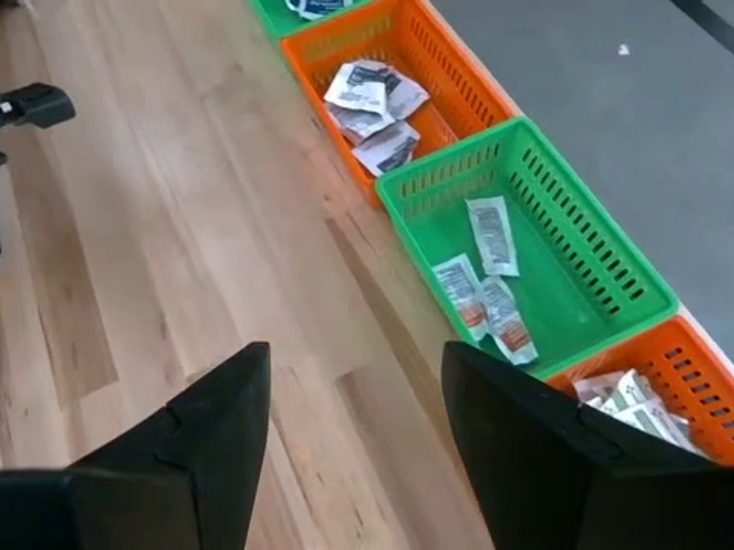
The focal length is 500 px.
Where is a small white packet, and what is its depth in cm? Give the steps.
Location: (506, 326)
Opposite edges: (486, 279), (523, 364)
Size in the image = sqrt((523 - 486)^2 + (364 - 279)^2) = 93 px
Physical size ≈ 6.1 cm
Depth = focal length * physical size / size in the image = 500 * 6.1 / 93 = 32.8 cm
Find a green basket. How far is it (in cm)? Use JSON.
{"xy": [594, 295], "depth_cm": 31.6}
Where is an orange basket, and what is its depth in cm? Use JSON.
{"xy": [390, 31], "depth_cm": 40.5}
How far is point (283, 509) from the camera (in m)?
0.296
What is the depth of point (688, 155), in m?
1.316
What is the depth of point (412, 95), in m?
0.400
